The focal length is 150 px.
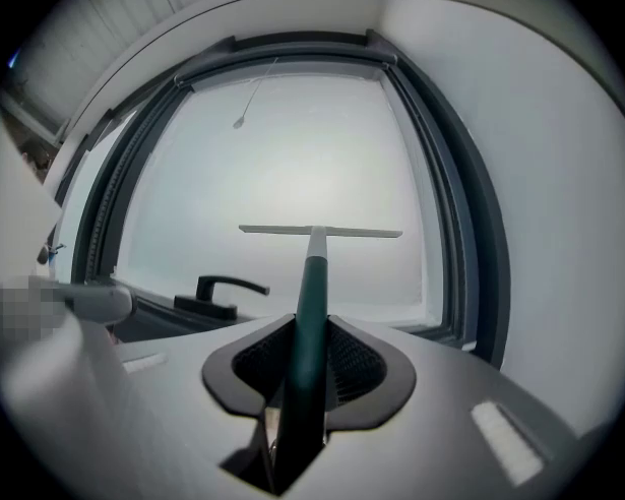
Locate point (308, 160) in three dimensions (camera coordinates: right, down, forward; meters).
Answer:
(-0.009, -0.182, 0.284)

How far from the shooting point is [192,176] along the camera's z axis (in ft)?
0.928

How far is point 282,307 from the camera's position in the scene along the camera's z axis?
23.4cm

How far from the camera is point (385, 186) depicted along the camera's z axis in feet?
0.899

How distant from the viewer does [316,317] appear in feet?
0.314

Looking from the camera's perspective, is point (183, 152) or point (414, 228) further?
point (183, 152)

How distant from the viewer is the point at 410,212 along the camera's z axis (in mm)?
265

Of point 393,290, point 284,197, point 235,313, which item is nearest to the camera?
point 235,313

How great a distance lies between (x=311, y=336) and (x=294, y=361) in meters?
0.018

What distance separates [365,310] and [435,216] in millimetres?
203

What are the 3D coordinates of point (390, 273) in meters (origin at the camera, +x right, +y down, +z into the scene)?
(0.133, 0.041, 0.245)

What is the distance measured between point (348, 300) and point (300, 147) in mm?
313

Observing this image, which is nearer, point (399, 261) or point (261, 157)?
point (399, 261)

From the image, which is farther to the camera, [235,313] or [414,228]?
[414,228]

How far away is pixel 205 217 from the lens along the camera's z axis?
263mm

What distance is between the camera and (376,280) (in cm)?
24.3

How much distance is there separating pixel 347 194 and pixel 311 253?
0.189 metres

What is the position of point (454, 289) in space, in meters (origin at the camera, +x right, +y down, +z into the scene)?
(0.213, 0.060, 0.179)

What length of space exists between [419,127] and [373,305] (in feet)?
1.235

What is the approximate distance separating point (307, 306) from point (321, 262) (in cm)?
3.6

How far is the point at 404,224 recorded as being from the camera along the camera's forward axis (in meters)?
0.261

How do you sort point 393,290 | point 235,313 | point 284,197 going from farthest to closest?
1. point 284,197
2. point 393,290
3. point 235,313

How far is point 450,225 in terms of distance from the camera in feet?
0.635
